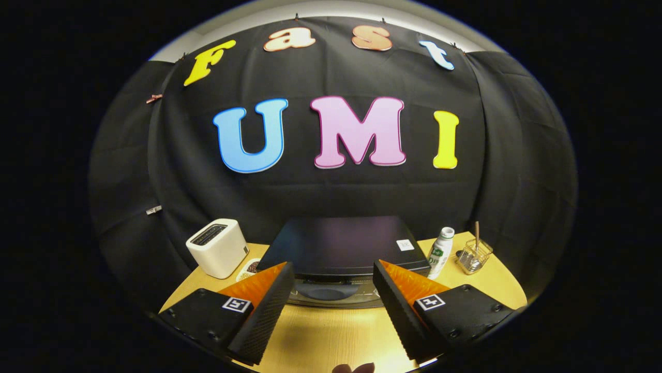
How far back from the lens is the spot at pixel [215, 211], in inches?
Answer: Looking through the camera, the spot at pixel [215, 211] is about 26.8 inches away.
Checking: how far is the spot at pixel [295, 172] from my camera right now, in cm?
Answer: The spot at pixel [295, 172] appears at a camera distance of 65.0 centimeters.
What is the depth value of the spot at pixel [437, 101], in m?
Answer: The camera sees the spot at pixel [437, 101] at a depth of 0.571 meters.
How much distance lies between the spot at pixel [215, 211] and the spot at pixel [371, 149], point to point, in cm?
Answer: Between the spot at pixel [215, 211] and the spot at pixel [371, 149], the distance is 78.6 centimeters.
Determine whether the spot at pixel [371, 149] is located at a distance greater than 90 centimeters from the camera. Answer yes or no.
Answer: no
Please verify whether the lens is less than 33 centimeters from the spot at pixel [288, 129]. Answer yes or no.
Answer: no
